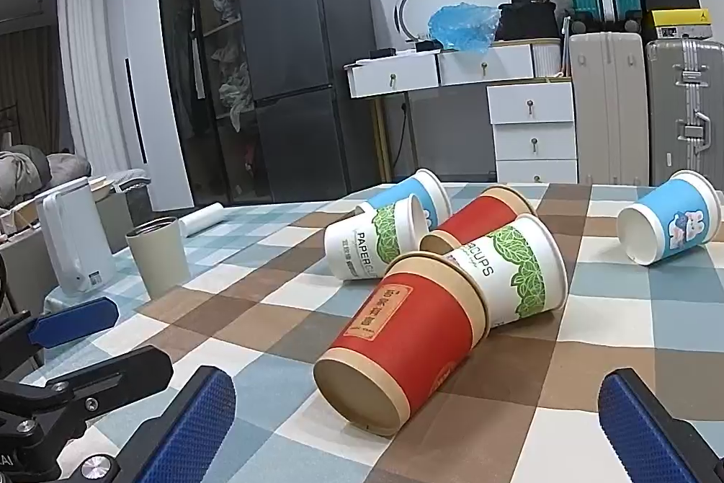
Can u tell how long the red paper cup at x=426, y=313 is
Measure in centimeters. 10.1 cm
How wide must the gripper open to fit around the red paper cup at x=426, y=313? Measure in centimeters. 5.6 cm
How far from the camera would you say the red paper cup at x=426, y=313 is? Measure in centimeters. 22.3 cm
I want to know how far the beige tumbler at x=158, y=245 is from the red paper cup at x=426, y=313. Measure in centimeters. 50.0 cm
